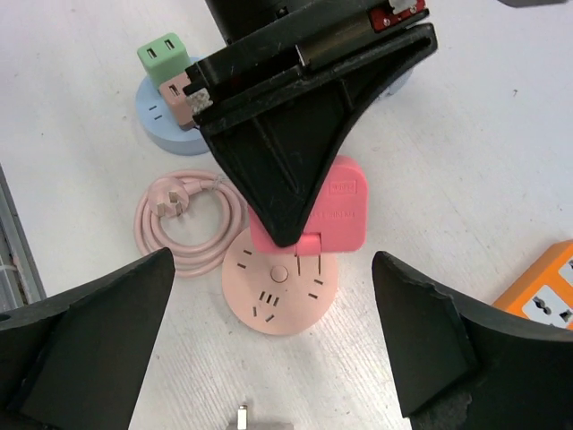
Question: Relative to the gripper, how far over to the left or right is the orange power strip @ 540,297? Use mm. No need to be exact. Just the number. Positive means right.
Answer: +222

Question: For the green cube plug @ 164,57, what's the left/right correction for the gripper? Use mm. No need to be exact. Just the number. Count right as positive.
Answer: -105

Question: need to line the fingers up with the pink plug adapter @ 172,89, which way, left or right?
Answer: left

